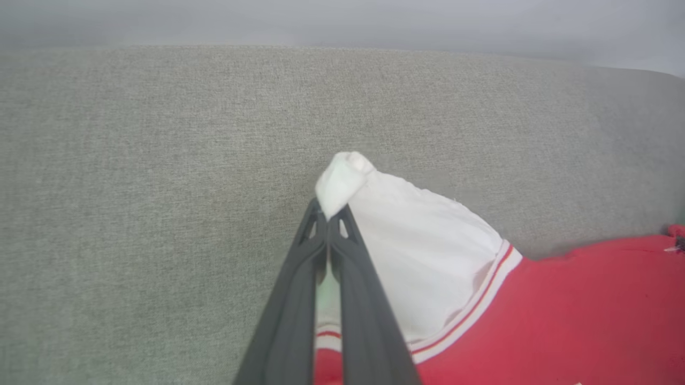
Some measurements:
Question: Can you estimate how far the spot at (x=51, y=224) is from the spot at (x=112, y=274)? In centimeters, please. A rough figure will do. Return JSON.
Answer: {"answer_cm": 5}

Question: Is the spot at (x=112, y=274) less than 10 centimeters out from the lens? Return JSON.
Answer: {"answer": false}

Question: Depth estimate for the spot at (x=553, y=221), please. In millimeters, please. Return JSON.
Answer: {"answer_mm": 225}

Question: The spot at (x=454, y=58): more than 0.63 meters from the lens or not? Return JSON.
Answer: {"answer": false}

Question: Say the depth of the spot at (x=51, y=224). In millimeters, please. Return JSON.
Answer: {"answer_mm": 150}

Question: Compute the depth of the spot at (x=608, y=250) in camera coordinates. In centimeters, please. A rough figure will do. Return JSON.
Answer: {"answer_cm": 22}

